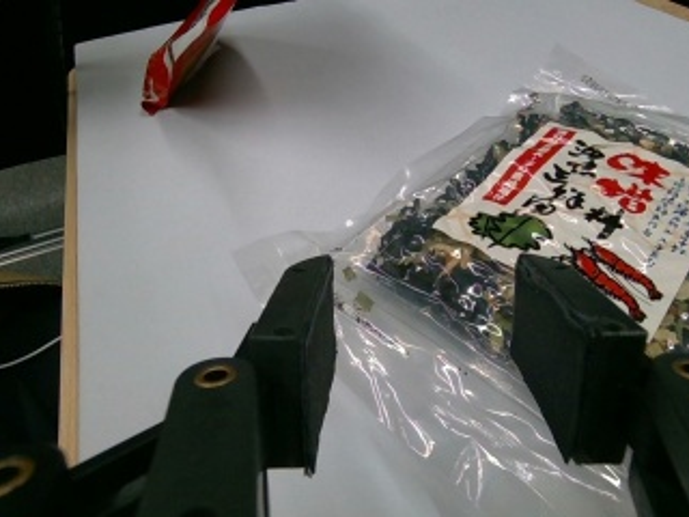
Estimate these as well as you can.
Range to the spot at column 158, row 186? [cm] 29.8 centimetres.
Depth of the spot at column 339, row 113 from the viewer? [cm] 33.4 centimetres.
Say which is more distant from the camera: the spot at column 138, row 481 or the spot at column 651, row 242. The spot at column 651, row 242.
How far back is the spot at column 95, row 429 relative to the spot at column 638, row 337, as seen by the camera? [cm] 12.6 centimetres.
i need the depth for the spot at column 494, row 59
[cm] 37.0 centimetres.
